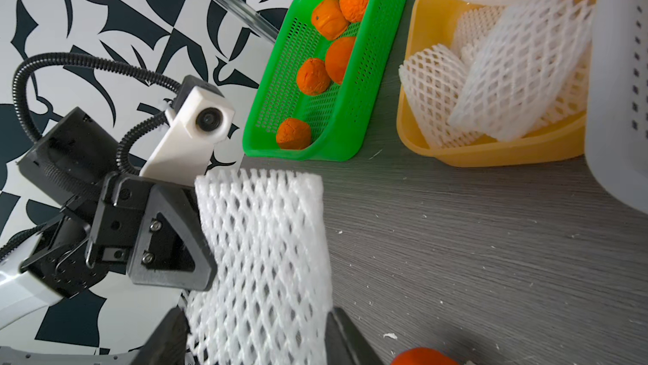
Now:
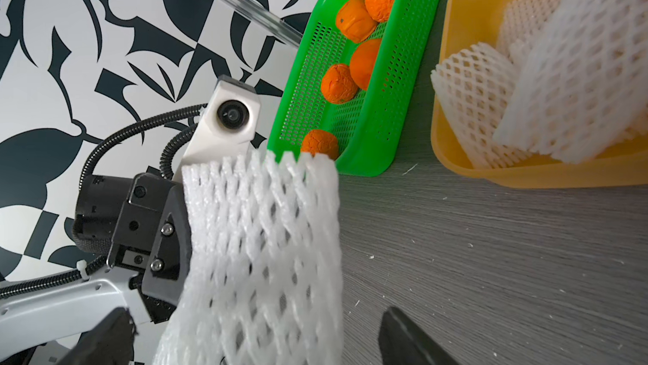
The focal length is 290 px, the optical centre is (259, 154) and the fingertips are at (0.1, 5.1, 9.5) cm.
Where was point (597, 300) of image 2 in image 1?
[517, 251]
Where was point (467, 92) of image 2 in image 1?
[428, 84]
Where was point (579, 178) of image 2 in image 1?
[508, 157]
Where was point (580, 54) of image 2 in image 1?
[513, 55]
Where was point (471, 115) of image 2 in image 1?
[430, 104]
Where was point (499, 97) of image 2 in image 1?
[452, 90]
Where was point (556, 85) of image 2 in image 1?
[496, 78]
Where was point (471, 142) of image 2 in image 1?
[429, 127]
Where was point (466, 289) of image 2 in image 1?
[420, 252]
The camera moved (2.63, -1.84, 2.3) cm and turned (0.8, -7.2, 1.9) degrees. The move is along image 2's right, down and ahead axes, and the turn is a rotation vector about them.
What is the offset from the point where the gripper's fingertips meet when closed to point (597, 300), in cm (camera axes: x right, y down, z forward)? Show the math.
Same point in image 1: (517, 251)
Lens distortion: small
With the camera's turn undone = (517, 251) rotated by (-0.8, 7.2, -1.9) degrees = (596, 259)
Parallax in y = 259 − 300 = -41 px
Pixels from centre = 259 − 154 = 105 px
Depth = (focal length × move down − pixels from centre × move ahead) / parallax = (290 × (-1.84) − 105 × 2.3) / (-41) = (-533.6 − 241.5) / (-41) = -775.1 / (-41) = 18.9 cm
Right of the camera ≈ 22.1 cm
Down from the camera ≈ 8.9 cm
Offset = (right, down, depth) − fingertips = (22.1, 8.9, 18.9) − (0.1, 5.1, 9.5) = (22.0, 3.8, 9.4) cm
Between the fingers? no
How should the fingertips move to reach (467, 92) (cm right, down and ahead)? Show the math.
Same point in image 1: (428, 84)
Lens distortion: small, but non-square pixels can throw off triangulation
Estimated depth ≈ 24.3 cm
Right of the camera ≈ 17.5 cm
Down from the camera ≈ -4.9 cm
Offset = (right, down, depth) − fingertips = (17.5, -4.9, 24.3) − (0.1, 5.1, 9.5) = (17.4, -10.0, 14.8) cm
Between the fingers? no
